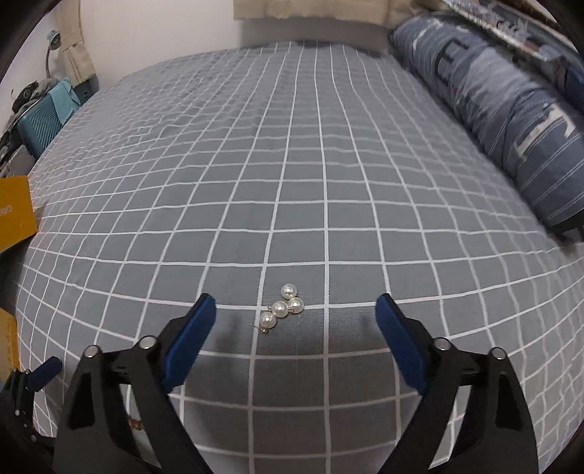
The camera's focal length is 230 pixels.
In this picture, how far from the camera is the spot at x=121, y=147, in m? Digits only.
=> 0.329
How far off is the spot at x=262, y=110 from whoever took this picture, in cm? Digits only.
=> 38.2
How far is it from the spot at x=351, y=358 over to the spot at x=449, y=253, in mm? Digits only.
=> 142
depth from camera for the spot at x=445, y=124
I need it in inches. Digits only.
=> 15.6
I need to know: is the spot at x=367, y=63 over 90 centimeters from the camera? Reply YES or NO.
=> NO
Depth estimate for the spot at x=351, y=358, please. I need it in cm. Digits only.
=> 13.5
